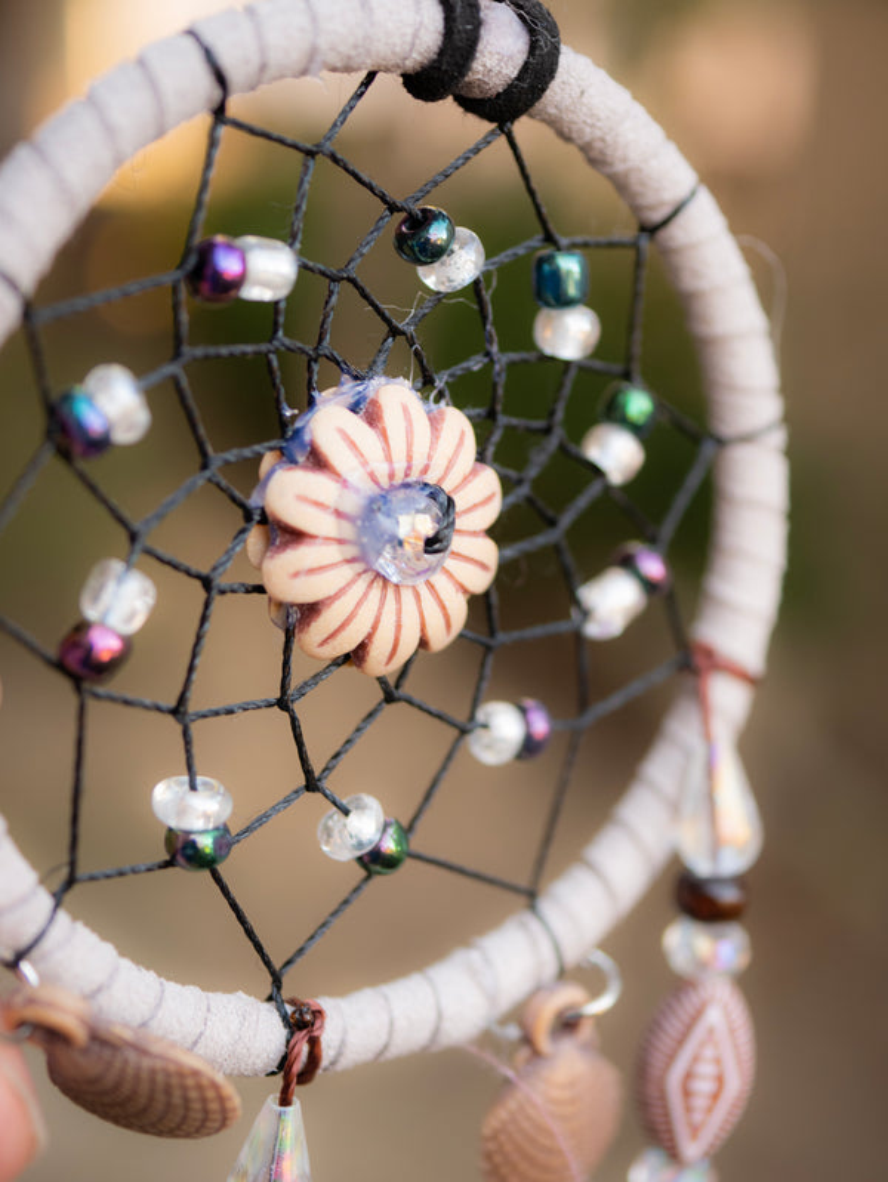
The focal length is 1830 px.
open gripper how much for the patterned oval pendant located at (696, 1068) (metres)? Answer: 0.008 metres
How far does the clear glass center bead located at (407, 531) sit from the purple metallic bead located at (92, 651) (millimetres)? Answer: 20 millimetres
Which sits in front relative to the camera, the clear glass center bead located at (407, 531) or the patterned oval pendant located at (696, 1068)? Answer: The clear glass center bead
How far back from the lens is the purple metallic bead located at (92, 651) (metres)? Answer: 0.102 metres
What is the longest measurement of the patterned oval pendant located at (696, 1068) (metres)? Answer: 0.013 metres
